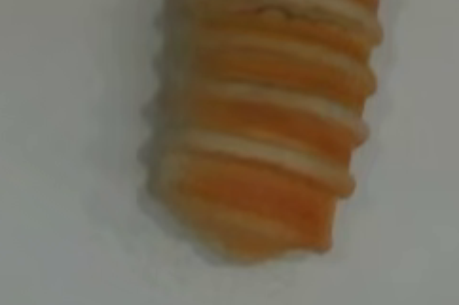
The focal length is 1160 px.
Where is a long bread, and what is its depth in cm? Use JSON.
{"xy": [275, 21], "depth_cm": 32.3}
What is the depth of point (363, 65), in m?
0.338
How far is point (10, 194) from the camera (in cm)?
34.3
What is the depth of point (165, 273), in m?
0.348
